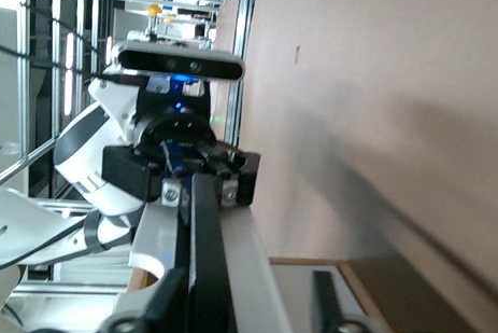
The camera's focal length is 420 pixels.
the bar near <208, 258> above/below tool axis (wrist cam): 1.4 cm up
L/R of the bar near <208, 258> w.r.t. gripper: left
